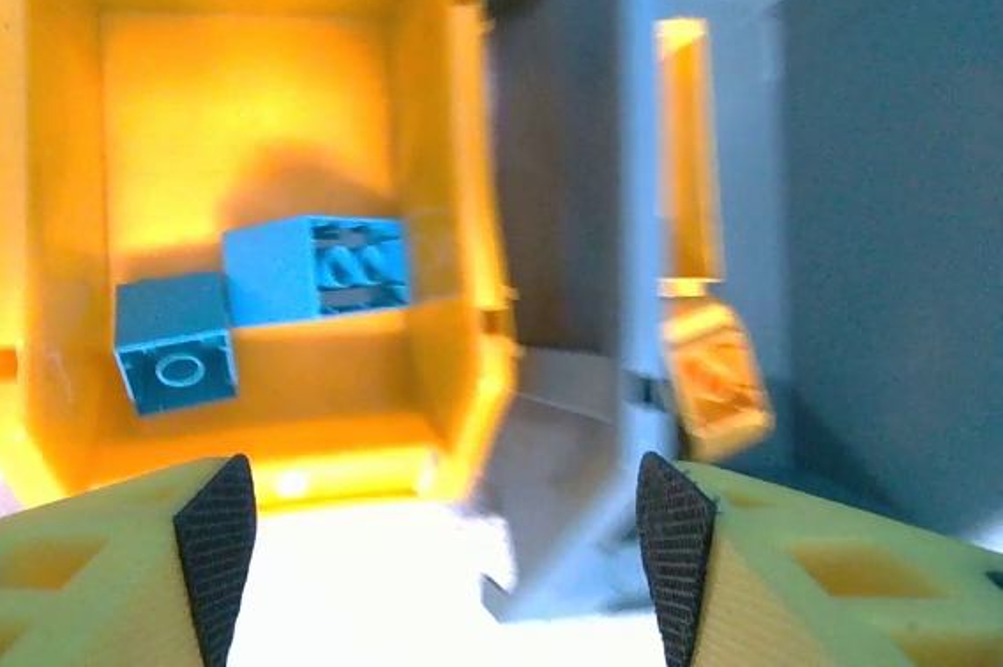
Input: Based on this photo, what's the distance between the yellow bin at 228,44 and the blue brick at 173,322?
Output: Around 10.0 cm.
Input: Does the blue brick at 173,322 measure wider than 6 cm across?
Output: no
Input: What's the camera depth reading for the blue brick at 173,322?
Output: I'd estimate 20.2 cm.
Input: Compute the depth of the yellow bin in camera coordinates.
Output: Its depth is about 24.0 cm.
